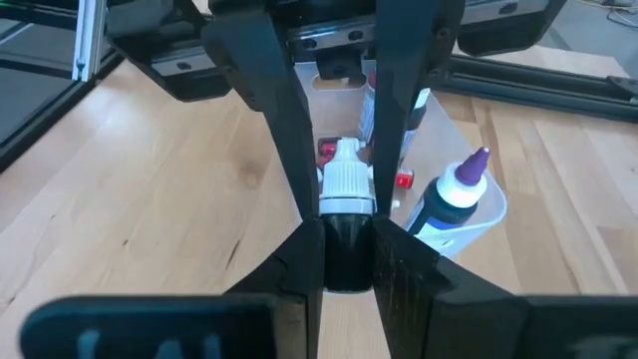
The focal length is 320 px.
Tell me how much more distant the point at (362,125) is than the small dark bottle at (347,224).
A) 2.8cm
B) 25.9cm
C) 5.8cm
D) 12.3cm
B
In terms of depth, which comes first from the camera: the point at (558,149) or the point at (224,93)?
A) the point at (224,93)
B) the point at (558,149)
A
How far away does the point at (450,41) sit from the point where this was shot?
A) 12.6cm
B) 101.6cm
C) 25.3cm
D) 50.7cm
A
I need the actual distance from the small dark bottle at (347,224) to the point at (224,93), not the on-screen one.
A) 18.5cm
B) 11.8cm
B
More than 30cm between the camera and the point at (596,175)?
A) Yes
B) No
A
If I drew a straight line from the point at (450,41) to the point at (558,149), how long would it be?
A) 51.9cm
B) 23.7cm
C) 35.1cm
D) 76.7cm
C
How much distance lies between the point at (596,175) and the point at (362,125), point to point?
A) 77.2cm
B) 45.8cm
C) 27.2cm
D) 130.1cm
C
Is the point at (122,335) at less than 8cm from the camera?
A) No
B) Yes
B
